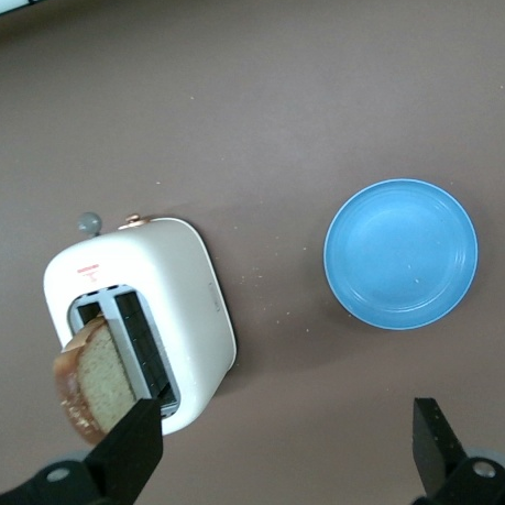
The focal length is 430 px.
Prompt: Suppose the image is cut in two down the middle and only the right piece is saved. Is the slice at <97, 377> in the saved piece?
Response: no

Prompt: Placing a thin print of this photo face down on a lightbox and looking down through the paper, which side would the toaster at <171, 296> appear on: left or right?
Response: right

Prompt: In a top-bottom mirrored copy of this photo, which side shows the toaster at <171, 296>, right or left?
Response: left

